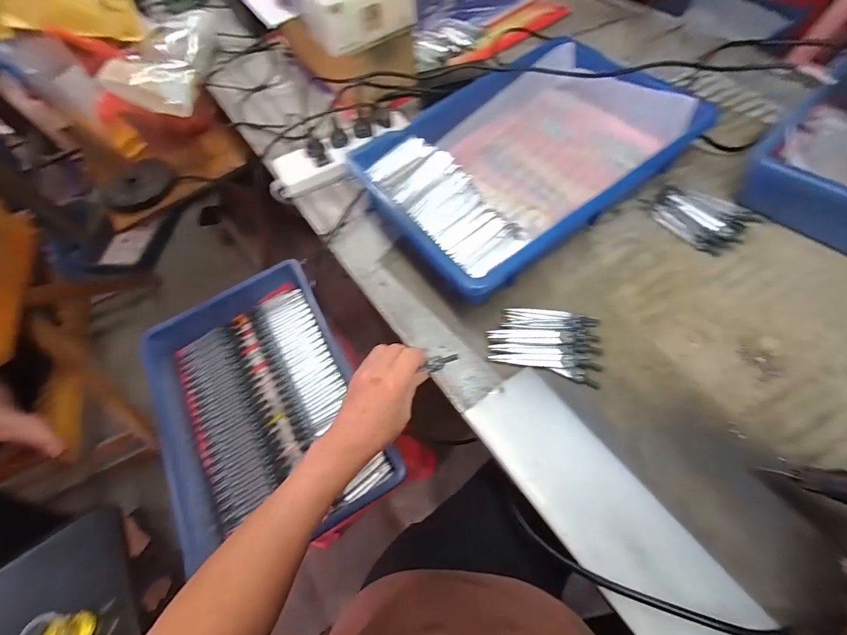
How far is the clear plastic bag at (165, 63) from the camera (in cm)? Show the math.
Opposite edges: (99, 70), (211, 70)
Actual span ≈ 23.5 cm
Apparent span = 211 − 99 = 112 px
Focal length ≈ 360 px
Depth = focal length × actual span / apparent span = 360 × 23.5 / 112 = 75.5 cm
